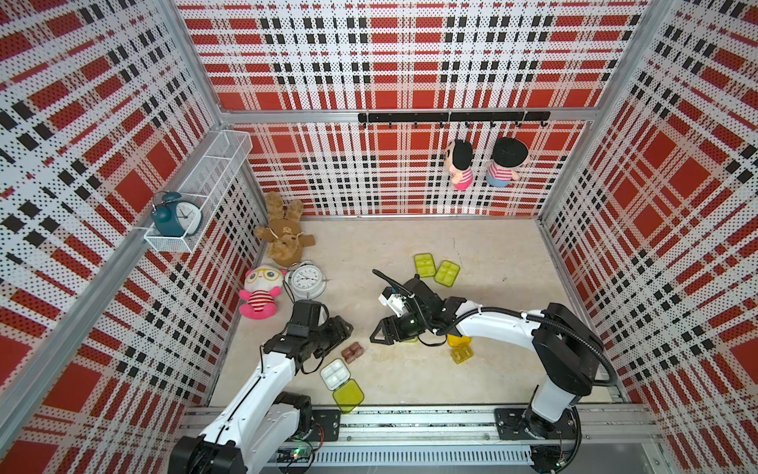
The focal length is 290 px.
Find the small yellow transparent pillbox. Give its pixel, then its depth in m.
(459, 355), 0.851 m
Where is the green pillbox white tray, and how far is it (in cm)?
(446, 275), 103.3 cm
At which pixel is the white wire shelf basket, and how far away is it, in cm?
(203, 187), 78.9 cm
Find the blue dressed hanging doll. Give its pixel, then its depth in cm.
(508, 153), 93.9 cm
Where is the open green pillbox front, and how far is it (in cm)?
(348, 396), 80.4 cm
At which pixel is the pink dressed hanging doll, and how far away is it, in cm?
(459, 156), 99.0 cm
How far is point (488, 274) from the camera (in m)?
1.056
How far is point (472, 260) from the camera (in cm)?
110.0
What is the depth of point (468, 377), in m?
0.834
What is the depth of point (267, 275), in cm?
96.5
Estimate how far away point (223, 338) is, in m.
0.950
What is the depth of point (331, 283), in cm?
105.0
